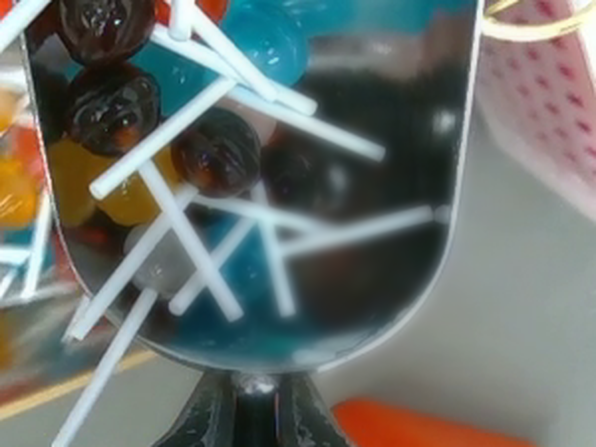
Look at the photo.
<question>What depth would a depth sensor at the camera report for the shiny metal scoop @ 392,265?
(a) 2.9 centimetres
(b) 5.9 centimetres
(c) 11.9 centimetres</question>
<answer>(c) 11.9 centimetres</answer>
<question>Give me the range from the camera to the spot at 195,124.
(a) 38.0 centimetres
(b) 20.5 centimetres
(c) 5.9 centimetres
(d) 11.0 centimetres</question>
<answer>(d) 11.0 centimetres</answer>
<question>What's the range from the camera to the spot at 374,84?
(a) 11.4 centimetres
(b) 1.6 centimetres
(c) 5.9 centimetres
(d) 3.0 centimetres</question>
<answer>(a) 11.4 centimetres</answer>
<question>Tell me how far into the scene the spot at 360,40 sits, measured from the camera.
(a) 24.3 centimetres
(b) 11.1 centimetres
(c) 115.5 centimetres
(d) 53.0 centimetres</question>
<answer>(b) 11.1 centimetres</answer>
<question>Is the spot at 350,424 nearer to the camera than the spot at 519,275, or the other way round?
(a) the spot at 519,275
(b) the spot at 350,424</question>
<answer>(b) the spot at 350,424</answer>
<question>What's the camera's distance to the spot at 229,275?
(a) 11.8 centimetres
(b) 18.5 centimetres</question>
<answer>(a) 11.8 centimetres</answer>
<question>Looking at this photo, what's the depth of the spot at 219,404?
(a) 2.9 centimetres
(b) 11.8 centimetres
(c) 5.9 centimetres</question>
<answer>(b) 11.8 centimetres</answer>
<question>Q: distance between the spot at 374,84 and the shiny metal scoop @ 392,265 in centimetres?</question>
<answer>2.7 centimetres.</answer>
